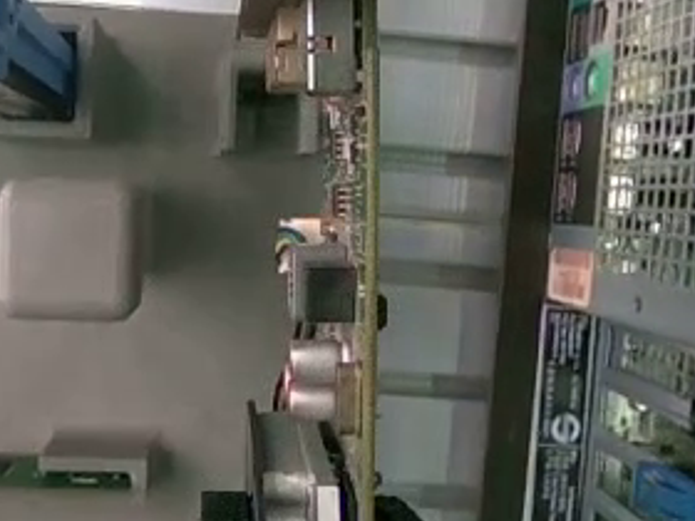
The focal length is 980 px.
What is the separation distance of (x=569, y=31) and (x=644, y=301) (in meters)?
0.112

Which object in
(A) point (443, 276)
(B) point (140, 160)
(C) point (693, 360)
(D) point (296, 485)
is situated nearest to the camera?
(D) point (296, 485)

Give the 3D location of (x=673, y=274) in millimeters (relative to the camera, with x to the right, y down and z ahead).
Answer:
(80, 3, 250)

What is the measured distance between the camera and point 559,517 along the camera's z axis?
0.348m

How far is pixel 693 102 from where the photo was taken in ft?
0.819

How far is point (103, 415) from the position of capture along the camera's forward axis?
33.7 cm

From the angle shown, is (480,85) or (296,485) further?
(480,85)

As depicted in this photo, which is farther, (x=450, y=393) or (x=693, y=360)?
(x=450, y=393)

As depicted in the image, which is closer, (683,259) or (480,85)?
(683,259)

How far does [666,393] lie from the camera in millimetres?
264

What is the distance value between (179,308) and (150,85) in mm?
78

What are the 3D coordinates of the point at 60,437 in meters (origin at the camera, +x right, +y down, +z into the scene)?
(-0.100, 0.062, 0.333)

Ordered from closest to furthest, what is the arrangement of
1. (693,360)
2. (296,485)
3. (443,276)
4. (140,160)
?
1. (296,485)
2. (693,360)
3. (140,160)
4. (443,276)

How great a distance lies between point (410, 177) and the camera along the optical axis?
351 millimetres

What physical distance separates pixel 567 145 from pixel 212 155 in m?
0.120

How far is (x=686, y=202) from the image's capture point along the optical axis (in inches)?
9.81

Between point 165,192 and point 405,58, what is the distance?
0.098 meters

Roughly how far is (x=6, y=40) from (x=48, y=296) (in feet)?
0.188

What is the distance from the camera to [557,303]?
34.2 centimetres

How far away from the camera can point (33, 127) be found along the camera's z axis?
0.974 ft

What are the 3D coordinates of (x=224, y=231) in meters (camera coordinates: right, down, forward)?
(-0.043, -0.010, 0.339)

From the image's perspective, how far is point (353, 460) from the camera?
138 mm

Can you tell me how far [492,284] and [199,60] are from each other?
130 millimetres
